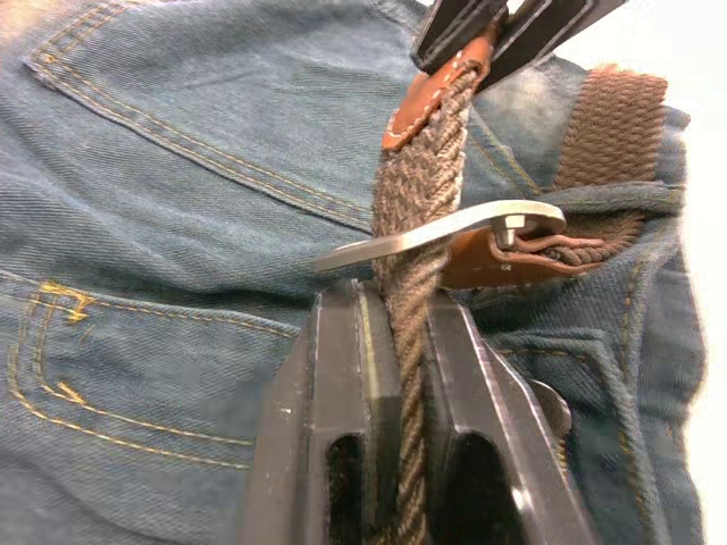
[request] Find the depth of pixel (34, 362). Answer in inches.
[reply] ~4.7 inches
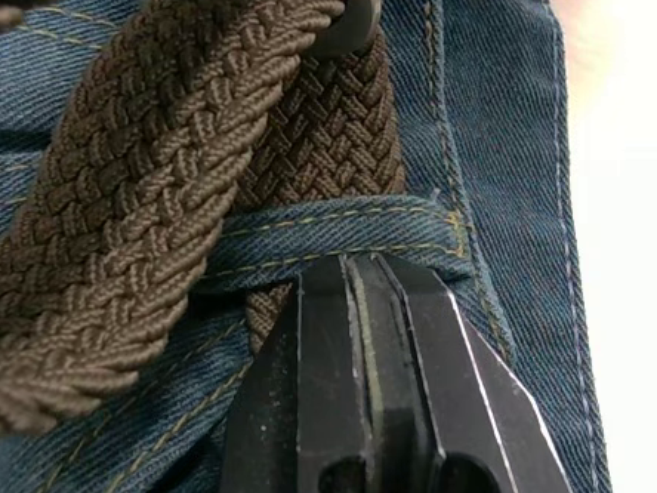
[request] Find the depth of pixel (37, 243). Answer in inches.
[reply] ~2.8 inches
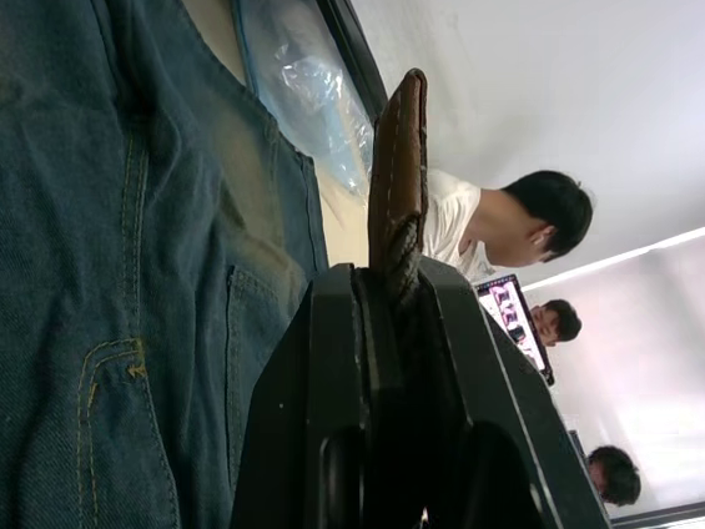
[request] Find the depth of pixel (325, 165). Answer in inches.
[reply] ~23.2 inches
